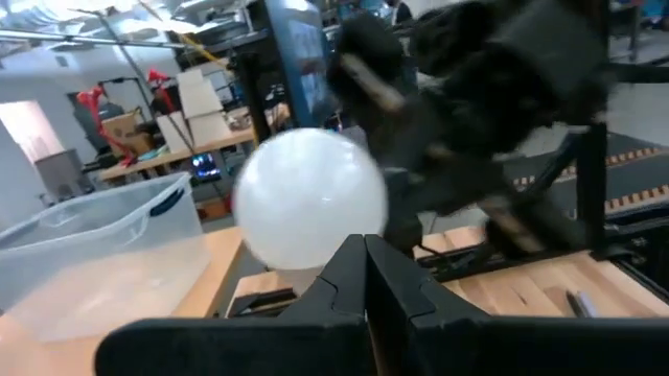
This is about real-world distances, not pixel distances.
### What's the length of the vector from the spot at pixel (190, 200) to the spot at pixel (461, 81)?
81.2 centimetres

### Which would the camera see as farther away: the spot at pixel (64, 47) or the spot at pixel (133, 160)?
the spot at pixel (64, 47)

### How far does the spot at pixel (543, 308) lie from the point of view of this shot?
55.4 centimetres

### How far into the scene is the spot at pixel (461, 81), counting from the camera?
18.4 centimetres

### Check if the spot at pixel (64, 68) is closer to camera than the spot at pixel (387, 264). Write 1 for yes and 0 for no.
0

